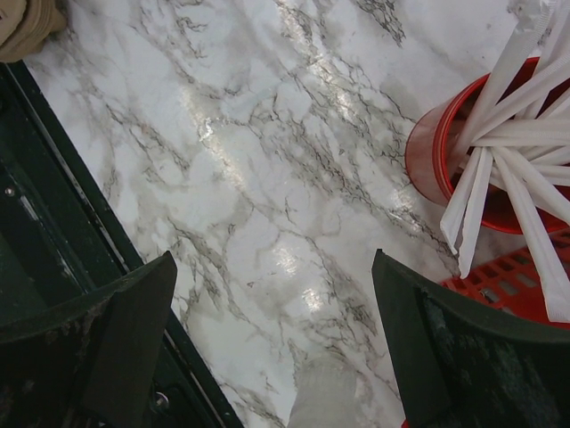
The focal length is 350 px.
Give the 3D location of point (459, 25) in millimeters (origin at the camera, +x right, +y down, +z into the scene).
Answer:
(166, -184, 334)

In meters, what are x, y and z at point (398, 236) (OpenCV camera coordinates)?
(0.119, 0.022, 0.374)

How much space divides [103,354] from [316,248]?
0.31 m

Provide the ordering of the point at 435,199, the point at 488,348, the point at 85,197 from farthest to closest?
the point at 85,197
the point at 435,199
the point at 488,348

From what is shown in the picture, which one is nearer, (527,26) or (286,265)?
(527,26)

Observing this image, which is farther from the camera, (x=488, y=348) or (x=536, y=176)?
(x=536, y=176)

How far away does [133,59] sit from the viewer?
0.40 m

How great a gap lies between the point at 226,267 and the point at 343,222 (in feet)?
0.48

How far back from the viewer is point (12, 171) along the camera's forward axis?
0.45 metres

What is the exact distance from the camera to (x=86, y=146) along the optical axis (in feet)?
1.39

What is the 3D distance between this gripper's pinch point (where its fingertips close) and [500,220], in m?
0.17

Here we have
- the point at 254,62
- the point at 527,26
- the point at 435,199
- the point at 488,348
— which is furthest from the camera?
the point at 254,62

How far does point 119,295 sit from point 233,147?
0.31m

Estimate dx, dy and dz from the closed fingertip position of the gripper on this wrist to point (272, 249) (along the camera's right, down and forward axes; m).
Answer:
(-0.010, 0.018, 0.252)

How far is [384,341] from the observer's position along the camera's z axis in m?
0.39

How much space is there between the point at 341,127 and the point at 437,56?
114mm

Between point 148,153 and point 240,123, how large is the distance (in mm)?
119

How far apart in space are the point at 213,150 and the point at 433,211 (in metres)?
0.25

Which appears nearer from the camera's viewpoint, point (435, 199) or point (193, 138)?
point (435, 199)

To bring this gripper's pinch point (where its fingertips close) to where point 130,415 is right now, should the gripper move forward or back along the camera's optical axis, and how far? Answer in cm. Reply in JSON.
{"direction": "back", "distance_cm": 4.4}

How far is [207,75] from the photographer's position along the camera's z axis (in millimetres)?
385

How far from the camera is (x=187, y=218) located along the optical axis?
1.361 ft

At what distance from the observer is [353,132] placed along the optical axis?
0.37 meters

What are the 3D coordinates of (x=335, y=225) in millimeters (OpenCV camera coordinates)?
(53, 10, 384)

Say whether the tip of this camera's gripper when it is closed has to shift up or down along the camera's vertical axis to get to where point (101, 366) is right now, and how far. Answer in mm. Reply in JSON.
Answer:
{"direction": "down", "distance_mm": 19}

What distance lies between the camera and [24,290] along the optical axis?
0.47 m

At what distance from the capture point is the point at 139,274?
0.12 m
